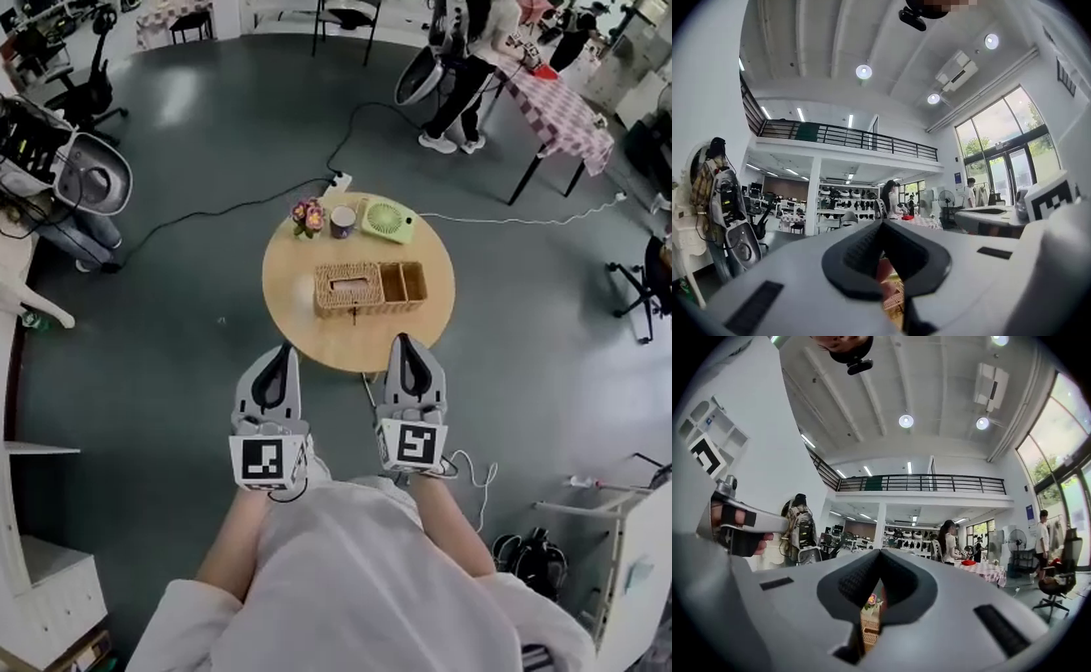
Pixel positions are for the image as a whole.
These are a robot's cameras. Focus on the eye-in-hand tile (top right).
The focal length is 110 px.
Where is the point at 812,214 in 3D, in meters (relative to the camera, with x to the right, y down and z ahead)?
(-2.014, 1.392, 2.651)

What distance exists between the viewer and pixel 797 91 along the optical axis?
10.696ft

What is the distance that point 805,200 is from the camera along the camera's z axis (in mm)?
5823

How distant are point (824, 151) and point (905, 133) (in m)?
3.678

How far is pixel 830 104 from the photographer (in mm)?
3877

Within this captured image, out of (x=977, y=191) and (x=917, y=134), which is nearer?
(x=977, y=191)

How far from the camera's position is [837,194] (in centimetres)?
321.9

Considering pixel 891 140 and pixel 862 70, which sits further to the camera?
pixel 891 140

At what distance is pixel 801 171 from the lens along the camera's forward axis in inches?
200.21

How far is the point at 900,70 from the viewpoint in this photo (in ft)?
11.124

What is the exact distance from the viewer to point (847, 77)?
3.808m

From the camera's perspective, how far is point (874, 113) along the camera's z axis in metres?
4.489

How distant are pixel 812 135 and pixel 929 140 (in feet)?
18.059

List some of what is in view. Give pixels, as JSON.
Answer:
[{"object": "box", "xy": [895, 297]}]

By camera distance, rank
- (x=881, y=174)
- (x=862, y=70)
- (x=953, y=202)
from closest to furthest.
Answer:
(x=862, y=70) < (x=953, y=202) < (x=881, y=174)

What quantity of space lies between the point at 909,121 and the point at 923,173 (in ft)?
9.132

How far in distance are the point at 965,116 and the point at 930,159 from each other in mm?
2675

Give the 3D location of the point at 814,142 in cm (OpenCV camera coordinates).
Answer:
(-216.9, -80.2, 306.4)
